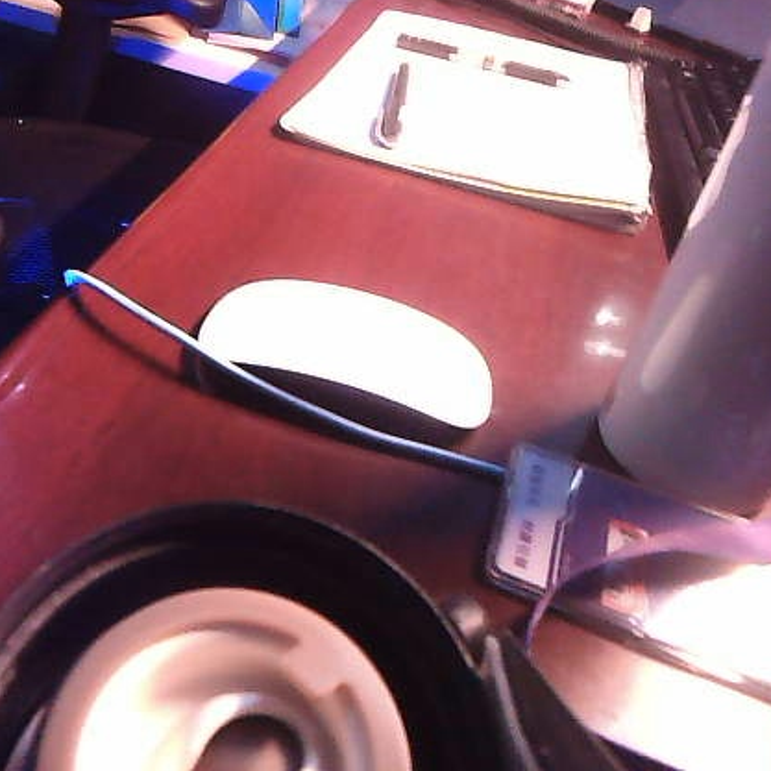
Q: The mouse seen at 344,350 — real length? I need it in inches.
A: ~4.5 inches
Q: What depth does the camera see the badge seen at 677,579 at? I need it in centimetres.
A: ~26.3 centimetres
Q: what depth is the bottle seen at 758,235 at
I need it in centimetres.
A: ~25.0 centimetres
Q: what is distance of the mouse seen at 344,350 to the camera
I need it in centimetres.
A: ~32.0 centimetres
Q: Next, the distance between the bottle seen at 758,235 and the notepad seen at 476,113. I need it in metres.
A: ~0.335 metres
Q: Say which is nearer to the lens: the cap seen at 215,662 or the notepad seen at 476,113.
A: the cap
